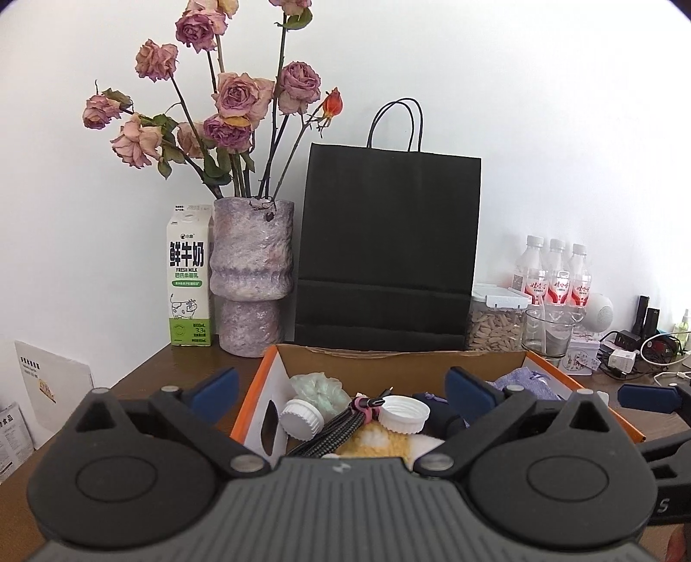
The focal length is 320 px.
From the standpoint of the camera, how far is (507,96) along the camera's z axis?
0.492 meters

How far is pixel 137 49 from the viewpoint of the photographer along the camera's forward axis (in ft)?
1.556

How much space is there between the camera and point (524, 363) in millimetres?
369

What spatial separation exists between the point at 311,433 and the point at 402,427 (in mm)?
87

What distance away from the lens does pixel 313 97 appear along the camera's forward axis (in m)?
0.358

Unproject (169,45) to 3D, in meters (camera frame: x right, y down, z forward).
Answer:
(-0.247, -0.347, 0.310)

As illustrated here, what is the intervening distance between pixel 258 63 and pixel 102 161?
1.326 ft

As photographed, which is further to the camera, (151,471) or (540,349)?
(540,349)

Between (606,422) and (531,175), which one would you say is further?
(531,175)

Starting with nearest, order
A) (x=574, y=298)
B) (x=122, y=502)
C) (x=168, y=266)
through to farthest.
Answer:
1. (x=122, y=502)
2. (x=168, y=266)
3. (x=574, y=298)

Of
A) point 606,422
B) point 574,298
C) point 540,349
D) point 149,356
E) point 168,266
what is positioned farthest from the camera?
point 149,356

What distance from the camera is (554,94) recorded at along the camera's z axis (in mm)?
484

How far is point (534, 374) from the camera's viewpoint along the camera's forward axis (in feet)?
0.941

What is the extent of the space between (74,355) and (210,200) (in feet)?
1.896

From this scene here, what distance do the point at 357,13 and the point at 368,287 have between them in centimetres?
54.4

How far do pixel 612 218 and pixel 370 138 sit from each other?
57.3cm

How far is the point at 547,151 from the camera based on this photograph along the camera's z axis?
20.10 inches

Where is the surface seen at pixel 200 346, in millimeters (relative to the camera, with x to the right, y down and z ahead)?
(-237, 96, 496)

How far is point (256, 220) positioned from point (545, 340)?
0.459 m

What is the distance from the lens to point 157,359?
1.414 feet

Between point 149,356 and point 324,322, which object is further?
point 149,356

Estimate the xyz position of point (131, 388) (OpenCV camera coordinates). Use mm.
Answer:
(-270, 127, 335)

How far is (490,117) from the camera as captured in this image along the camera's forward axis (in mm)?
504
